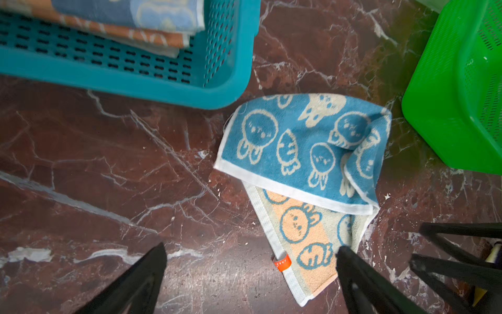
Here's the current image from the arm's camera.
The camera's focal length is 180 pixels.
To place the blue bunny towel at 302,145 at the teal basket at 189,76, the robot would have to move it horizontally to the left in the image.
Toward the blue bunny towel at 302,145, the teal basket at 189,76 must move in the image in this vertical direction: down.
